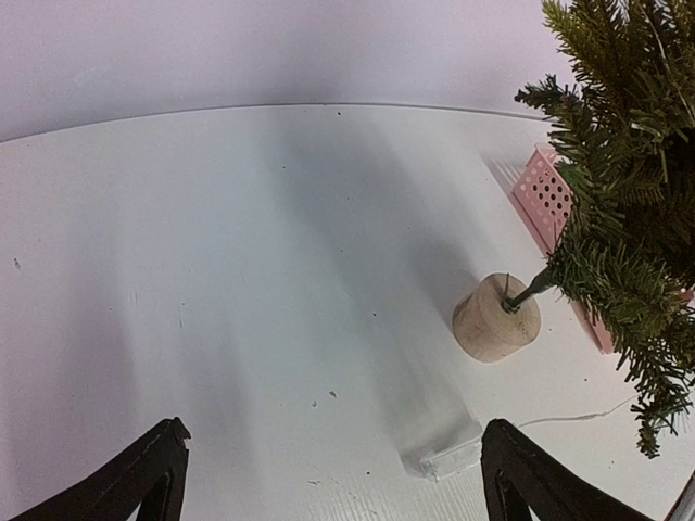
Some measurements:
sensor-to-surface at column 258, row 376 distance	10.8 in
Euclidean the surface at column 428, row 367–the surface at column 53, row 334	12.9 in
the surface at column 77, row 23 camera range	10.9 in
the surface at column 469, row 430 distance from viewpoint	11.3 in
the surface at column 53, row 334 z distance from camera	9.5 in
